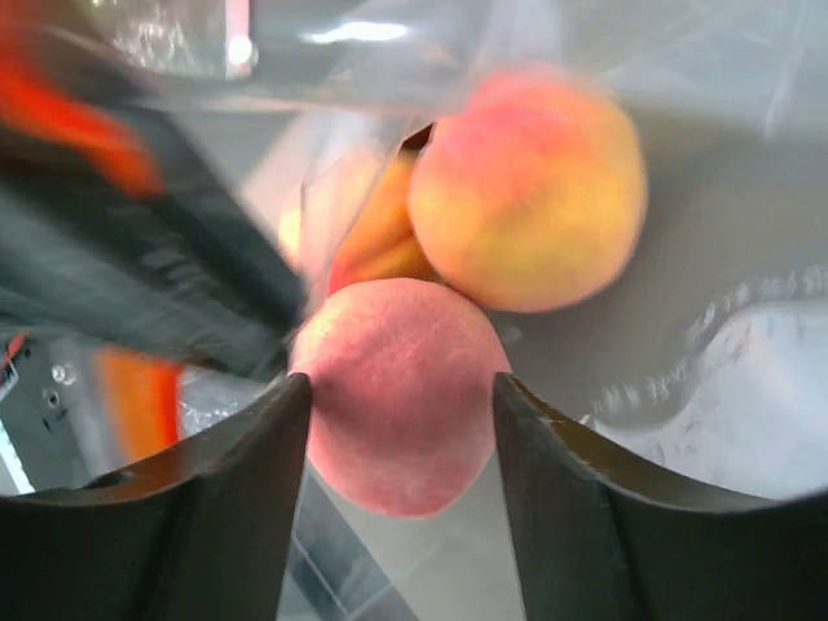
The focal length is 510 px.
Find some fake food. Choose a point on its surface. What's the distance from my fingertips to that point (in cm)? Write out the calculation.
Where the fingertips would meet: pixel (401, 383), depth ≈ 14.9 cm
Fake food: pixel (531, 194), depth ≈ 14.8 cm
Ahead = object depth - fingertip depth = 14.8 - 14.9 = -0.1 cm
Right of the fingertips ≈ 3.8 cm
Down from the fingertips ≈ -5.5 cm
Straight-line distance = √(ahead² + right² + down²) = √((-0.1)² + 3.8² + (-5.5)²) = 6.7 cm
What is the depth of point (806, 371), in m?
0.196
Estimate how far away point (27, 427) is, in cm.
32.0
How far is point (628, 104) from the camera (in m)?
0.231
